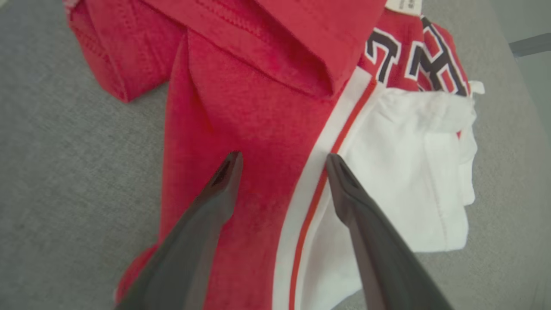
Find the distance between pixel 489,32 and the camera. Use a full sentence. The scene depth at pixel 489,32 is 15.5 centimetres.
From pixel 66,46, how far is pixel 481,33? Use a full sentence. Pixel 66,46 and pixel 481,33 sit about 25.7 centimetres from each other.
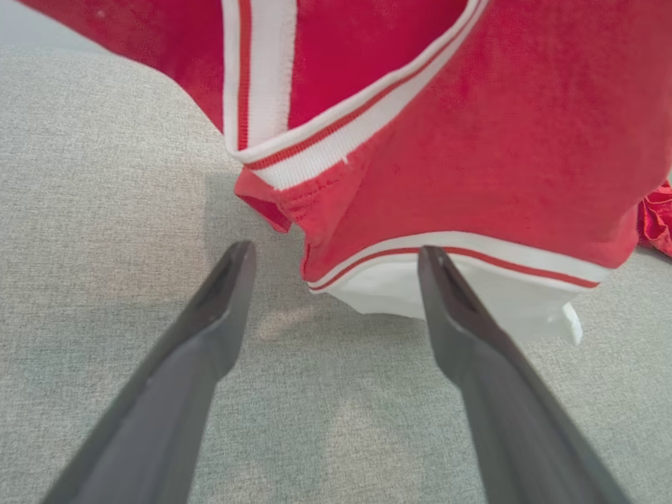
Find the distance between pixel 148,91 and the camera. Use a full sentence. The scene depth at pixel 148,91 is 35.0 centimetres.
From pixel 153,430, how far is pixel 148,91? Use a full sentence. Pixel 153,430 and pixel 148,91 sit about 36.5 centimetres from each other.
